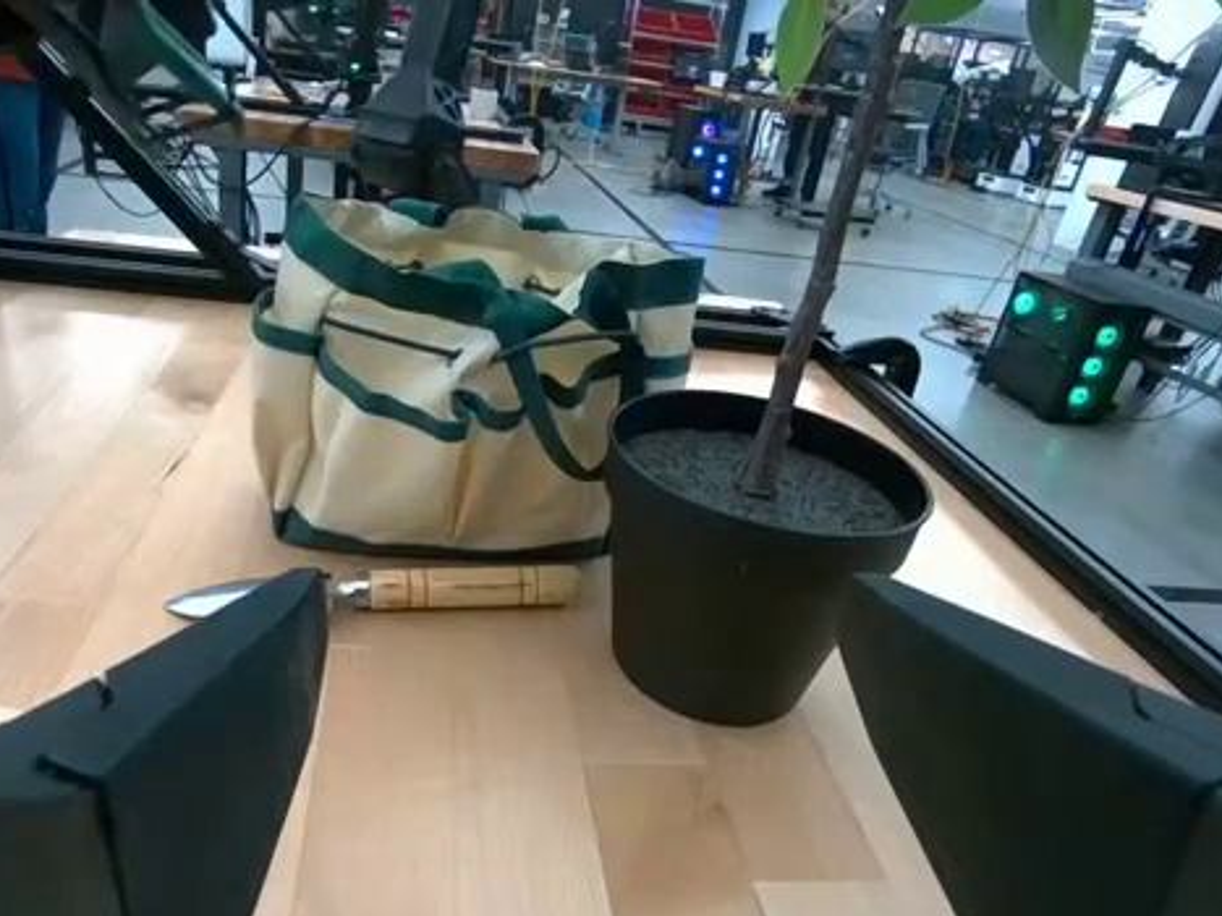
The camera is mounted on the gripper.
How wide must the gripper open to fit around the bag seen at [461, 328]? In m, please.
0.155

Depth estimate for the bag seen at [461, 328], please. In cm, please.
33.3

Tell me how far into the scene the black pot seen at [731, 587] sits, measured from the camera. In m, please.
0.284

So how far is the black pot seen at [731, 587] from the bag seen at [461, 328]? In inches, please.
5.6

